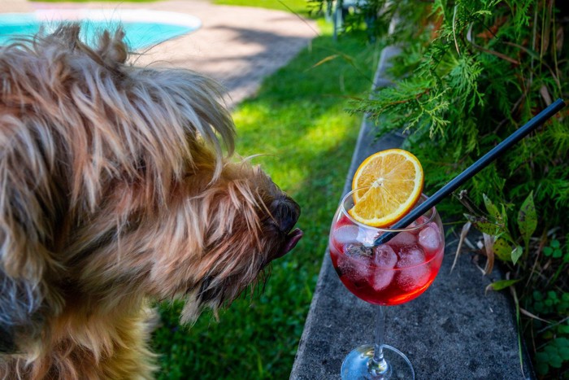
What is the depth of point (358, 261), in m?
0.40
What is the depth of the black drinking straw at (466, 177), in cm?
38.2
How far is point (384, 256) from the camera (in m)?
0.39
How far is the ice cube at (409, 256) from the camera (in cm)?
39.4
